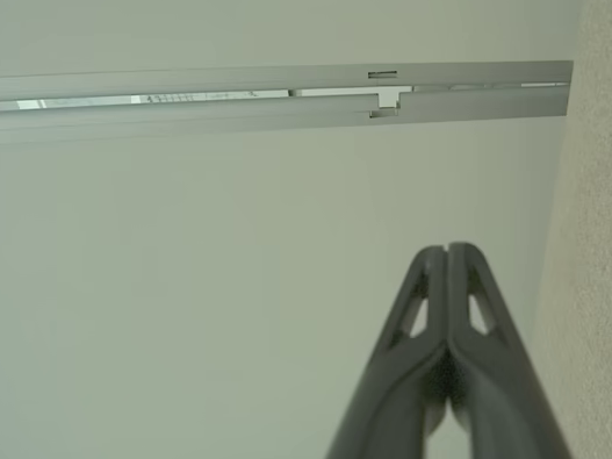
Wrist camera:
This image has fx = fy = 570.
### Please verify whether the lens is less than 100 cm from the point at <22, 193>. Return a boolean.
true

### Please verify whether the lens is less than 100 cm from the point at <496, 185>. Return a boolean.
true

### Please verify whether the lens is less than 32 cm from the point at <188, 234>. Return a boolean.
false

### Please verify whether the lens is less than 40 cm from the point at <286, 302>. Return a boolean.
false

### Please verify whether the lens is less than 200 cm from the point at <321, 424>. Return a boolean.
true

